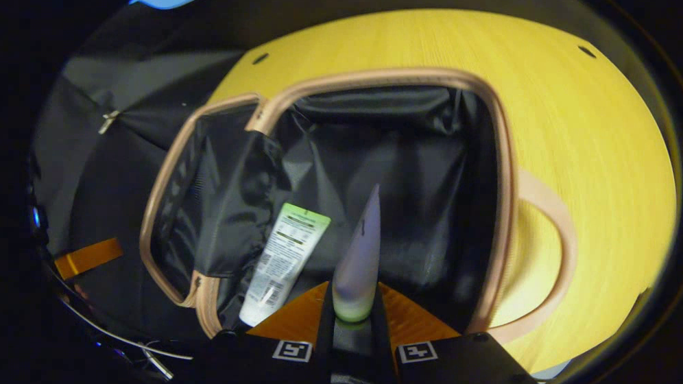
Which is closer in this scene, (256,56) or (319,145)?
(319,145)

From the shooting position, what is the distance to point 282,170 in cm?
25.2

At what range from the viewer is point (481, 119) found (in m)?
0.149

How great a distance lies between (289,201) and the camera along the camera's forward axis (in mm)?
241

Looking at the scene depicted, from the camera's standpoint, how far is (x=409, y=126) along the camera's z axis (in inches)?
8.07

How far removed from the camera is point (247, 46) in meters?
0.454

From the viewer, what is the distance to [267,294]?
0.193 m

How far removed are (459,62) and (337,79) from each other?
18.2cm

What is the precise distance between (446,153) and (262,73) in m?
0.424

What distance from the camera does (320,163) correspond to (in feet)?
0.791

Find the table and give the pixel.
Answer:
[595, 147]

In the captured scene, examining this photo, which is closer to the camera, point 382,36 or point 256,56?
point 382,36

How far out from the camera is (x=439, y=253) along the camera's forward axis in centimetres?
16.6

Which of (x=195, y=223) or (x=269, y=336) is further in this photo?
(x=195, y=223)

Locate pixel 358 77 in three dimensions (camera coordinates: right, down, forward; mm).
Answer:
(15, -122, 180)

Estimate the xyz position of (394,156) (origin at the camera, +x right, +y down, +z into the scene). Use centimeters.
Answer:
(5.2, -4.0, 21.0)

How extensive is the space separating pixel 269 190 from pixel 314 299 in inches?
6.49

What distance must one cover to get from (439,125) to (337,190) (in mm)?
126
